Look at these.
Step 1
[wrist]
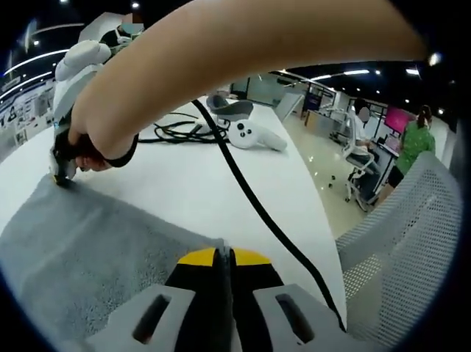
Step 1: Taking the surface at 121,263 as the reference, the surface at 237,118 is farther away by 14 in.
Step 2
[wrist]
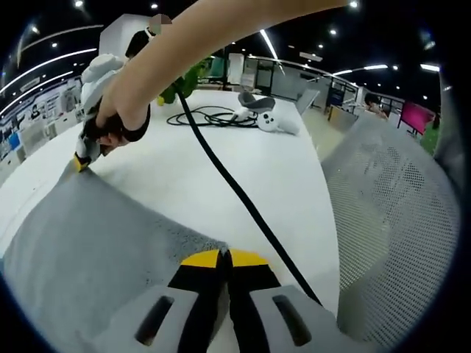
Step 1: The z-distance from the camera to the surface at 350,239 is 5 in.
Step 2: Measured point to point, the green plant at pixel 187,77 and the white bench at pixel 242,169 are 16 in apart.
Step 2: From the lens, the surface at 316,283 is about 4 in away.
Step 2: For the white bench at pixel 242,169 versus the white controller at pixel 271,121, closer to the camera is the white bench.
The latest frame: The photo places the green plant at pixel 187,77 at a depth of 17 in.
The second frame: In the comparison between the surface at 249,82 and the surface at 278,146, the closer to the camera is the surface at 278,146.
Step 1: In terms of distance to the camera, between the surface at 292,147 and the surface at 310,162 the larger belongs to the surface at 310,162.
